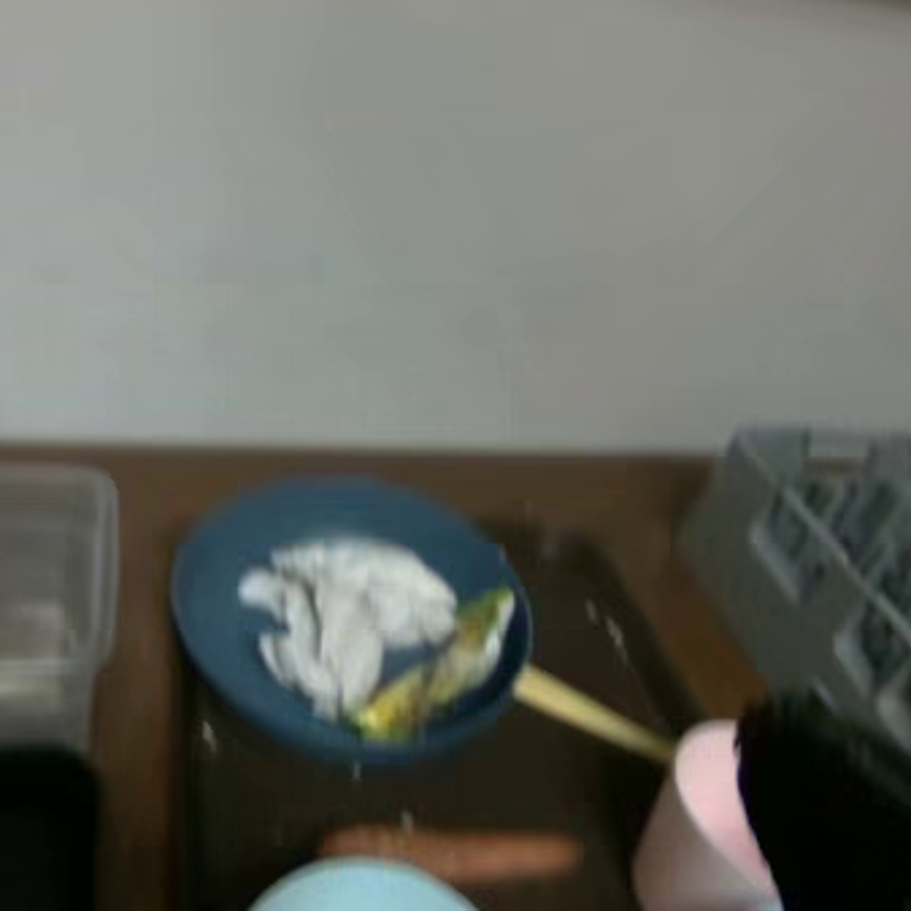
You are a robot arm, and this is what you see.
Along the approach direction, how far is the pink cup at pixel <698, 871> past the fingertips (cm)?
roughly 17.7 cm
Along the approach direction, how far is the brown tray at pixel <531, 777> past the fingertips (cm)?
roughly 26.6 cm
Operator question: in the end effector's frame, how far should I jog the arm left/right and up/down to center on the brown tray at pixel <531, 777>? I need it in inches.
right: 4.2 in, then down: 11.9 in
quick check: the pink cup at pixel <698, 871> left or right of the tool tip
right
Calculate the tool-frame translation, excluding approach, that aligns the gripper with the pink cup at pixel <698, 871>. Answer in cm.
right: 15.5 cm, then down: 25.8 cm
